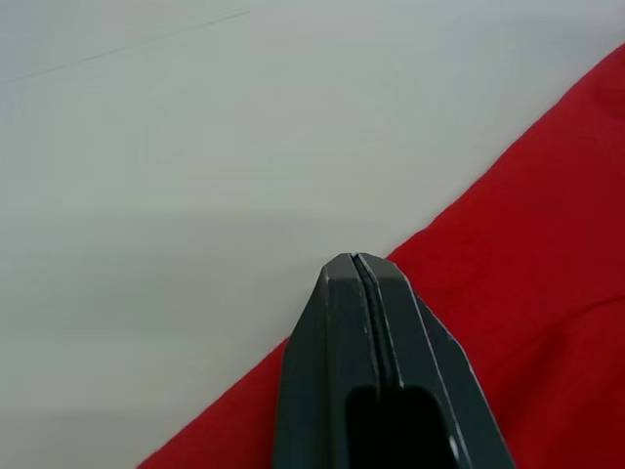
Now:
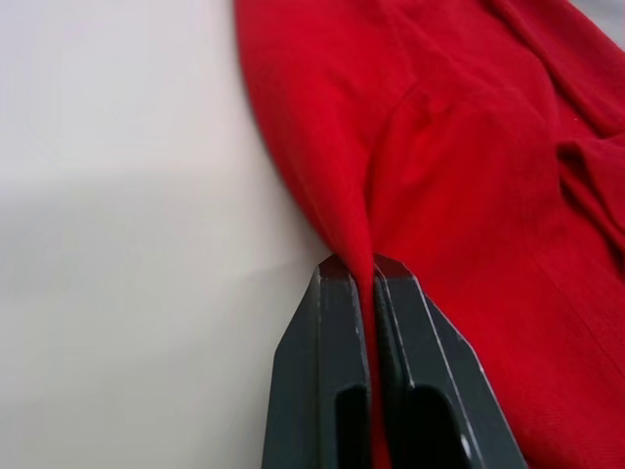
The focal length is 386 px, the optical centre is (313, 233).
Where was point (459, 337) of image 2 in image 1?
on the gripper
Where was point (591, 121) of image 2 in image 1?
out of view
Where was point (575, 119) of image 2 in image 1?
out of view
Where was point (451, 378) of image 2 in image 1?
on the gripper
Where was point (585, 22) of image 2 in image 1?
out of view
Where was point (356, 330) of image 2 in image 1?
on the gripper
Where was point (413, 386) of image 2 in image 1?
on the gripper
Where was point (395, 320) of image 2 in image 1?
on the gripper
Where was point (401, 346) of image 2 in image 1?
on the gripper
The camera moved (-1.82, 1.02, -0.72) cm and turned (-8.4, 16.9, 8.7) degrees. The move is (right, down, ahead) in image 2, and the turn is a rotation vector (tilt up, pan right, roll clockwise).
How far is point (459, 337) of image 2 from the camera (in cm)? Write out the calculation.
In image 1: it moves with the camera, so can't triangulate
Estimated depth ≈ 6.5 cm
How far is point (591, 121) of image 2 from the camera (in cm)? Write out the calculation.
In image 1: out of view, so can't triangulate
Estimated depth ≈ 15.7 cm
